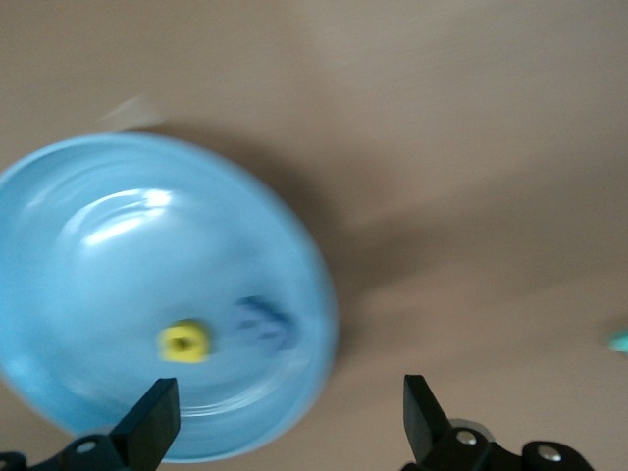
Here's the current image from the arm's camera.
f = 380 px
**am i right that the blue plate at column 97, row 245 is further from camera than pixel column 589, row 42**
yes

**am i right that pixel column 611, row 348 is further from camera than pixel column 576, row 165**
yes

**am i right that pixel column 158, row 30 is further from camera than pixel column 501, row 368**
no

